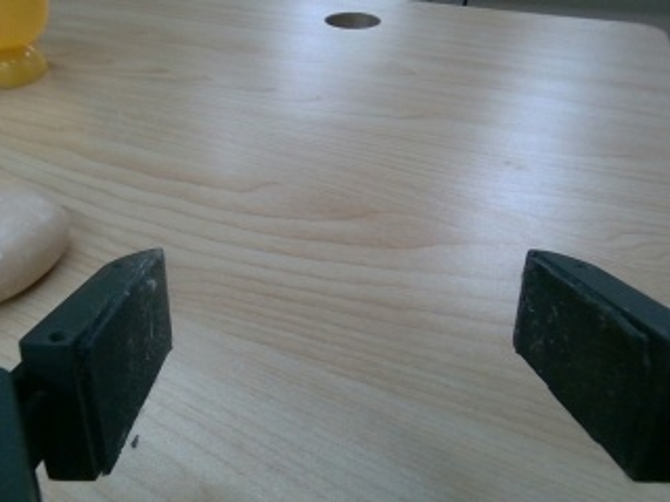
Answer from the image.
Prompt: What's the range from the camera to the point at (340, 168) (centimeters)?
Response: 22.5 cm

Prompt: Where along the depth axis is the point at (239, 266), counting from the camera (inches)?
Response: 6.8 in

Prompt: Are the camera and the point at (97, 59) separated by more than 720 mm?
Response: no

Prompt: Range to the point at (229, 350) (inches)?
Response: 5.7 in

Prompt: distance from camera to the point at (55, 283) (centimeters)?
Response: 16.3 cm

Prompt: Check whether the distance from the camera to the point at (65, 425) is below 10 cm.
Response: yes

